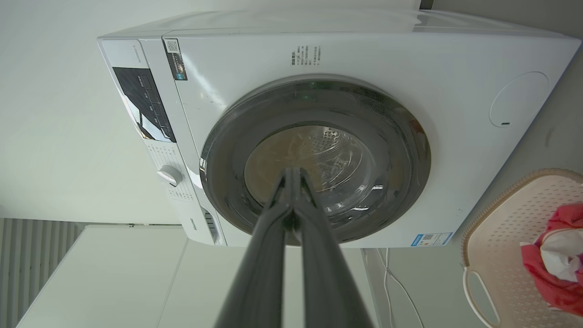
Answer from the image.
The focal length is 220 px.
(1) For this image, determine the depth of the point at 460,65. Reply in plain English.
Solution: About 0.370 m.
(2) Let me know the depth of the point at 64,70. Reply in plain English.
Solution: The point at 64,70 sits about 0.879 m away.
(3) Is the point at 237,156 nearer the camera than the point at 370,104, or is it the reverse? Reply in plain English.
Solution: The nearer one is the point at 370,104.
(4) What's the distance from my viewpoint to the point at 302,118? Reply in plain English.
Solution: Around 0.405 m.
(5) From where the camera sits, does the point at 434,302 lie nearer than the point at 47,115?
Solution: yes
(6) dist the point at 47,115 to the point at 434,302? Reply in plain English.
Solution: Straight line: 1.820 m.
